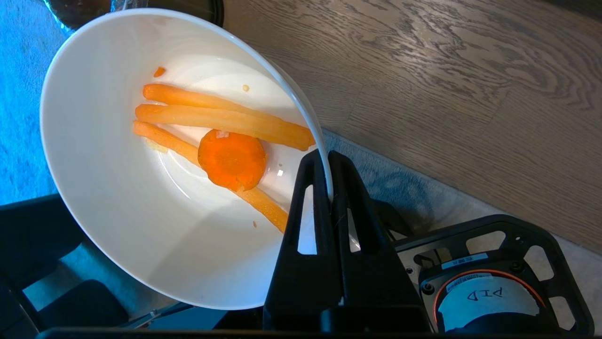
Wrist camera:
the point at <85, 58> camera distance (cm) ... 10.5
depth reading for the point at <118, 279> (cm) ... 117.7
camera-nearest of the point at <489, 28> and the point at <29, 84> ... point at <489, 28>
